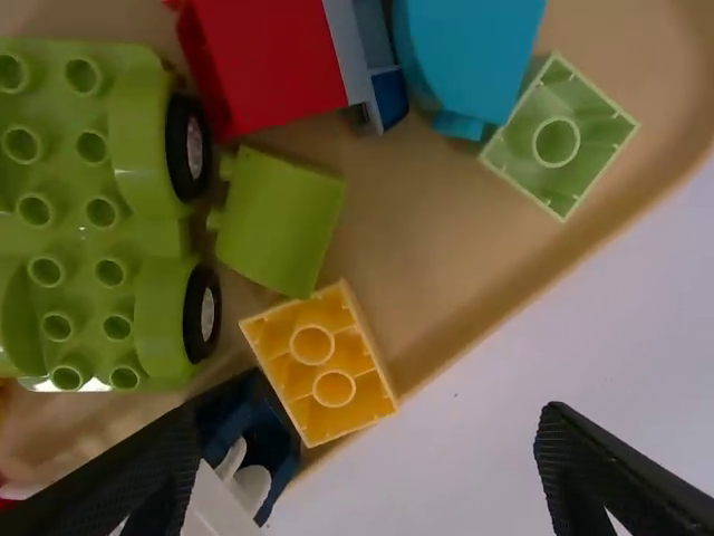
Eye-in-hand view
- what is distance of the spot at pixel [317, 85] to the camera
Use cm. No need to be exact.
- approximately 11 centimetres
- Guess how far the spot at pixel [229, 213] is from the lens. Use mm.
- approximately 118 millimetres
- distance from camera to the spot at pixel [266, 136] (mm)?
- approximately 131 millimetres
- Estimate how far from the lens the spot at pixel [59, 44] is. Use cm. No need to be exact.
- approximately 10 centimetres
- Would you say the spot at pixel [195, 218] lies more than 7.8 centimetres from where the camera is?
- yes
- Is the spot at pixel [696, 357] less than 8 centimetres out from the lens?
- no
